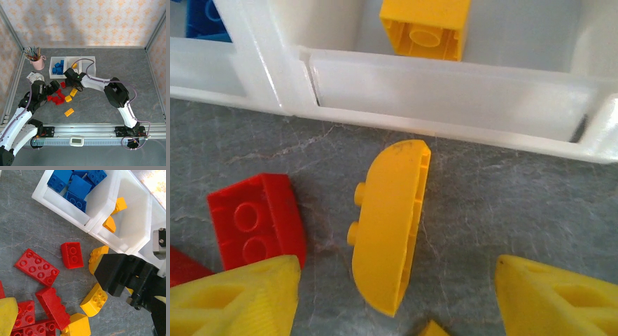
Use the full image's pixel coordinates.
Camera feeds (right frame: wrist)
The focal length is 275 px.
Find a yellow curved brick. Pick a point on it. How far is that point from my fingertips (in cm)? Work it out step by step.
Where the fingertips would meet: pixel (397, 268), depth ≈ 9.3 cm
Yellow curved brick: pixel (388, 225), depth ≈ 9.9 cm
Forward = object depth - fingertip depth = 9.9 - 9.3 = 0.6 cm
Right of the fingertips ≈ -0.4 cm
Down from the fingertips ≈ -1.4 cm
Straight-line distance = √(forward² + right² + down²) = √(0.6² + (-0.4)² + (-1.4)²) = 1.6 cm
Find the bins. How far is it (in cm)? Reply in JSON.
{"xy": [450, 77], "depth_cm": 8.4}
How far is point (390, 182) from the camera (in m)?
0.100
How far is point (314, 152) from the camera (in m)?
0.141
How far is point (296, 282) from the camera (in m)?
0.091
